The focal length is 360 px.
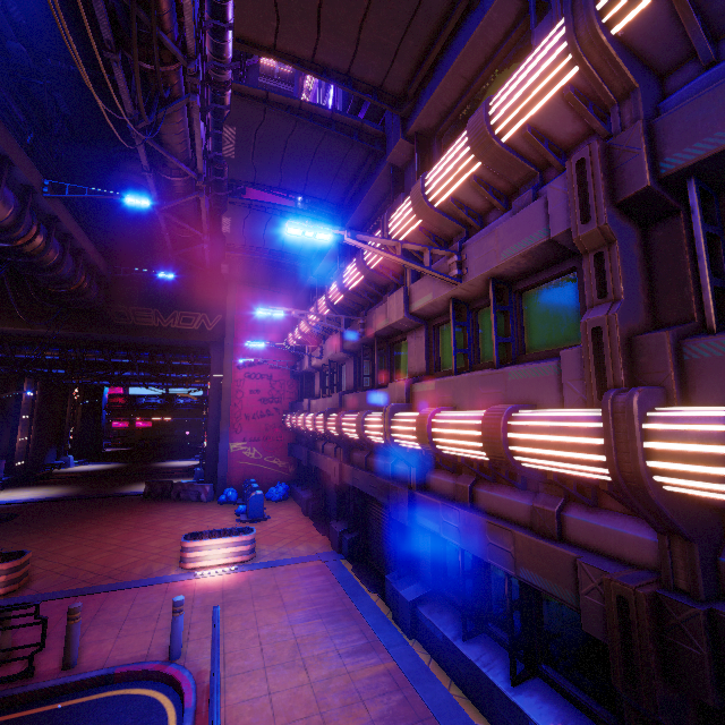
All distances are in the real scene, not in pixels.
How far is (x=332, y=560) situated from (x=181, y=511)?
32.8 ft

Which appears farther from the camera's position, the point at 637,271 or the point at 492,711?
the point at 492,711

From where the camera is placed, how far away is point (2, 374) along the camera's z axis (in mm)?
23922

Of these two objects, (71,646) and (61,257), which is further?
(61,257)

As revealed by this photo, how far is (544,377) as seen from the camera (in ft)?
16.1

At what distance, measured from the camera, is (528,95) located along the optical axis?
480 centimetres

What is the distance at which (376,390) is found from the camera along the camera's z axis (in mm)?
10188

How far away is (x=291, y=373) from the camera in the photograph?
22484 millimetres

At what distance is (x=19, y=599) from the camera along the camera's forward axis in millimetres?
9219

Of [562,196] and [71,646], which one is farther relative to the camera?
[71,646]

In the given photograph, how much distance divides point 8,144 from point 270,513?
53.6 ft

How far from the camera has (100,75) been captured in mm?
15156

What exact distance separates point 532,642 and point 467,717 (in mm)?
1585

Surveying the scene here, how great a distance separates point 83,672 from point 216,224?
937 inches

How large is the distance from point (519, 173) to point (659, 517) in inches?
199

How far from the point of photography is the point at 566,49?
4242mm

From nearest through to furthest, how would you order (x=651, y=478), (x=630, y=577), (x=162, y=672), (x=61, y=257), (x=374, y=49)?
(x=651, y=478), (x=630, y=577), (x=162, y=672), (x=374, y=49), (x=61, y=257)

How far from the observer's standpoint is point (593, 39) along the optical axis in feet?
12.8

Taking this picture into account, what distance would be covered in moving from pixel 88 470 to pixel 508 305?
37.2 m

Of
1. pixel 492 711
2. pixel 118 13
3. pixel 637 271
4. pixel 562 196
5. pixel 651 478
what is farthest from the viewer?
pixel 118 13

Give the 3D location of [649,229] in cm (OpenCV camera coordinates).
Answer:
(329, -152, 415)

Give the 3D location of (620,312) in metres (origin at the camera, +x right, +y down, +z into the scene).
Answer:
(2.70, -0.53, 3.79)

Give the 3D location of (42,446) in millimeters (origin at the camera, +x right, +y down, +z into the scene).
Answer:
(-26871, 7086, 30438)
